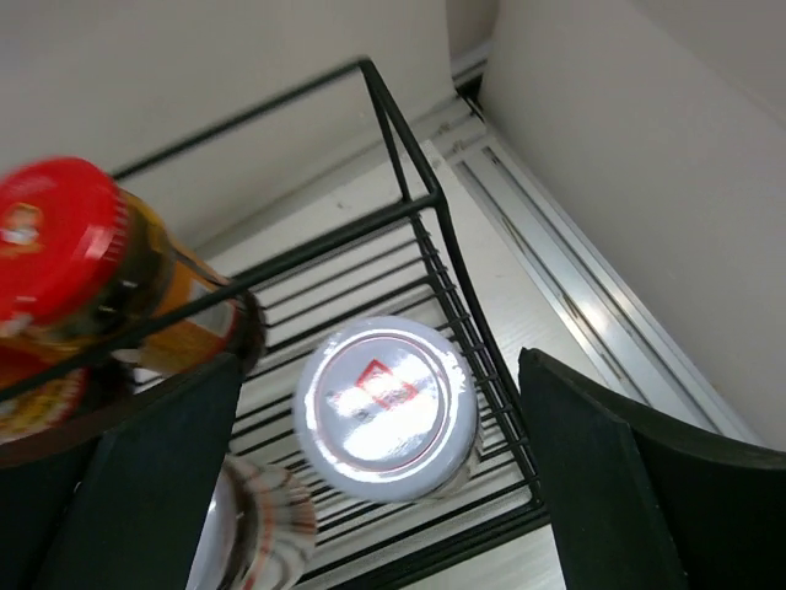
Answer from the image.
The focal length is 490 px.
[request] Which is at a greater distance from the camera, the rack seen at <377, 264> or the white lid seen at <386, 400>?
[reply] the rack
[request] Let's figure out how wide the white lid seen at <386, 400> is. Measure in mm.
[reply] approximately 62 millimeters
